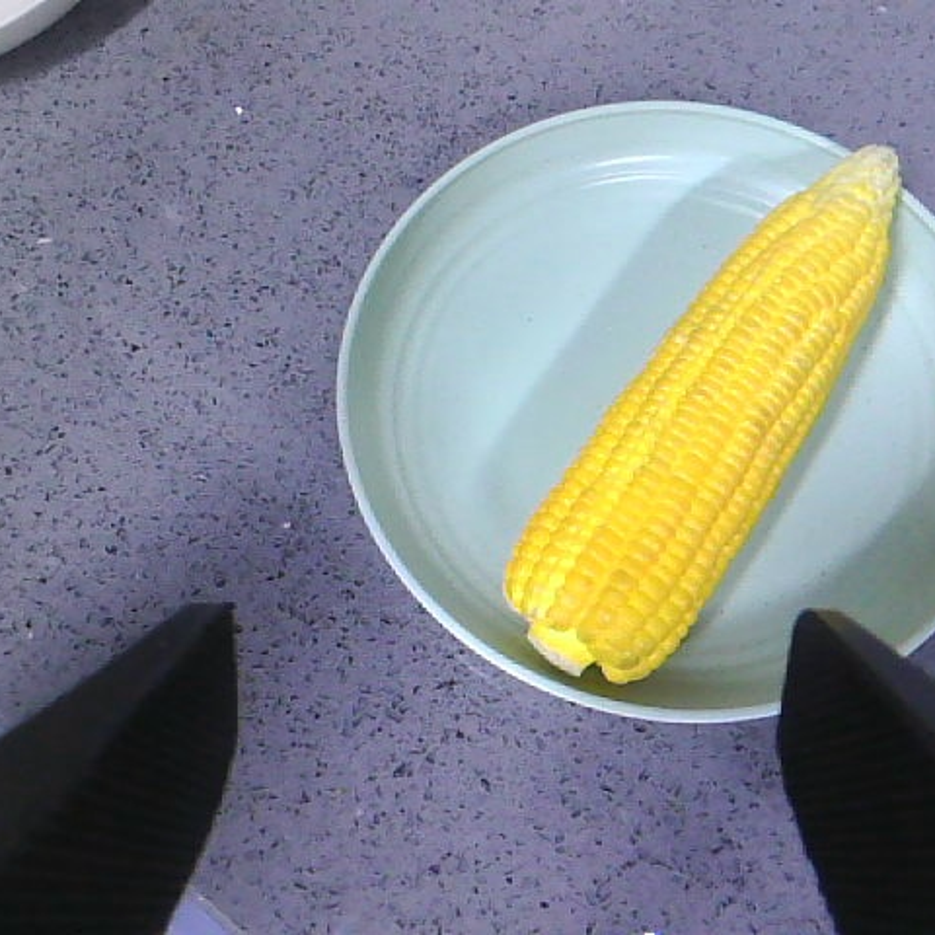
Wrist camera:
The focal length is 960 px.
Operator: hey, could you tell me where the corn is compared to the gripper's fingertips? i'd like x, y, z in cm, with the camera's axes being x right, y forward, z up.
Robot: (2.5, 12.1, -0.2)
